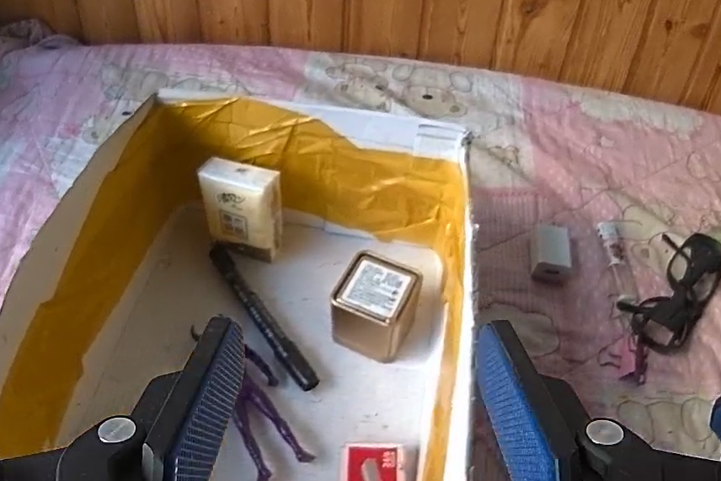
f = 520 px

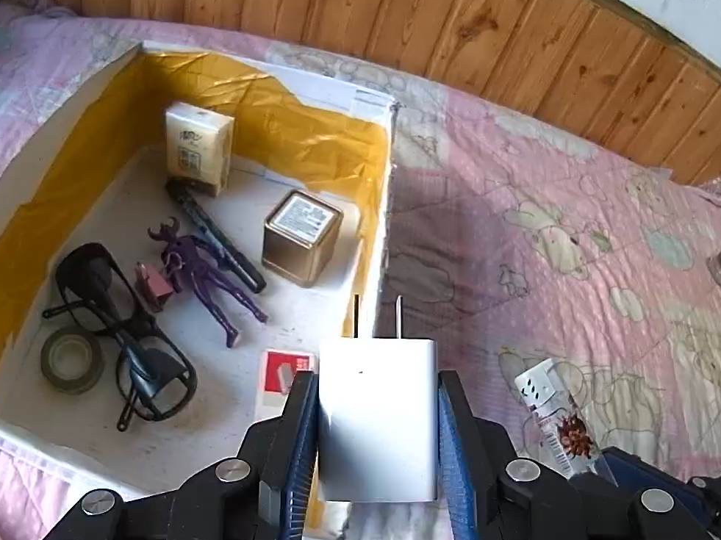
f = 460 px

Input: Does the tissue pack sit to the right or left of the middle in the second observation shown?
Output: left
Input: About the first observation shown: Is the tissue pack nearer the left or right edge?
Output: left
